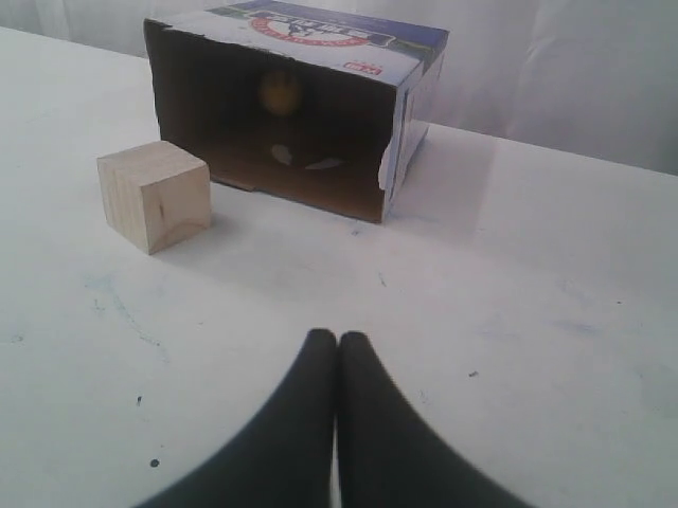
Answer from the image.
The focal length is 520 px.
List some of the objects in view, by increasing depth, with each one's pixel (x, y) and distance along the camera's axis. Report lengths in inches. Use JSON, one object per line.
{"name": "wooden block", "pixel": [156, 195], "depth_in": 15.5}
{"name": "open cardboard box", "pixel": [359, 124], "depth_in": 26.2}

